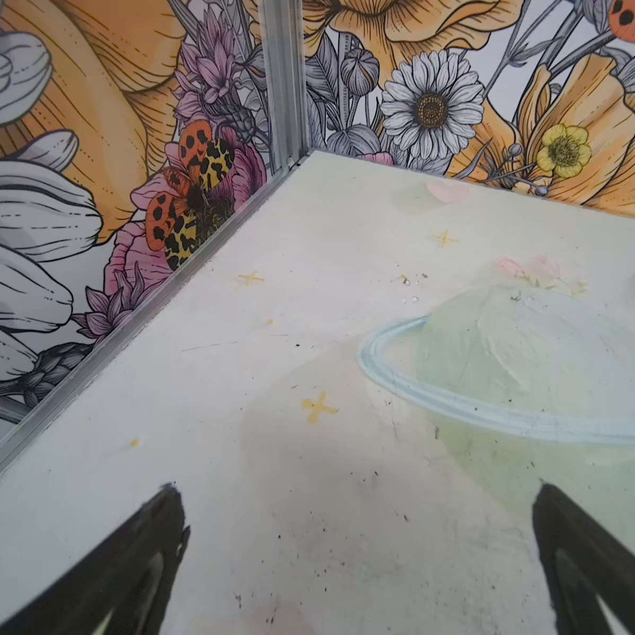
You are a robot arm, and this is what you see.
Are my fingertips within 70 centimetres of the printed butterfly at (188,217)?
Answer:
Yes.
